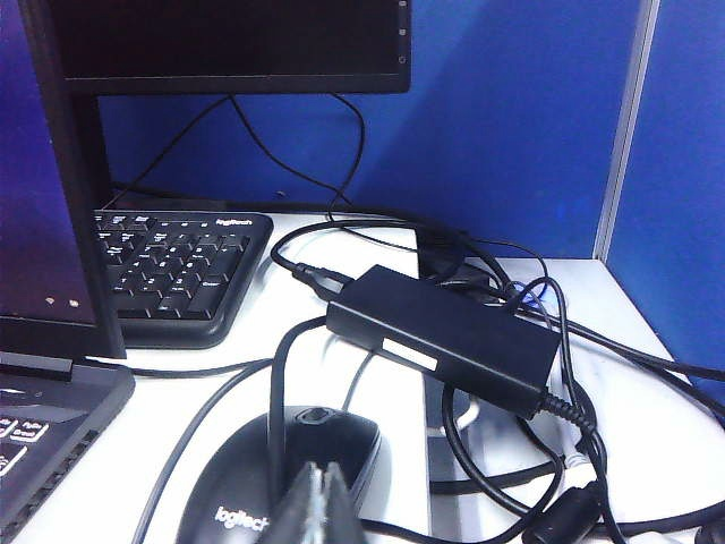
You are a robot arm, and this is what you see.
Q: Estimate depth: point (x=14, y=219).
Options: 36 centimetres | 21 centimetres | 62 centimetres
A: 21 centimetres
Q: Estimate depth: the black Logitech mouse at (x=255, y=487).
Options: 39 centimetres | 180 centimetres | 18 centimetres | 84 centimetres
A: 18 centimetres
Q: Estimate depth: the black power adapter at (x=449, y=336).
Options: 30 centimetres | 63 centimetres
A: 30 centimetres
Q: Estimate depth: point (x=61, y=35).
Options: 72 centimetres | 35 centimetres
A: 35 centimetres
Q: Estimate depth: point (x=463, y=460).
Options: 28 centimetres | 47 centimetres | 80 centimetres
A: 28 centimetres
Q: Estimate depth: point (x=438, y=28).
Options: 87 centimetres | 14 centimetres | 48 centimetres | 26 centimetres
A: 48 centimetres
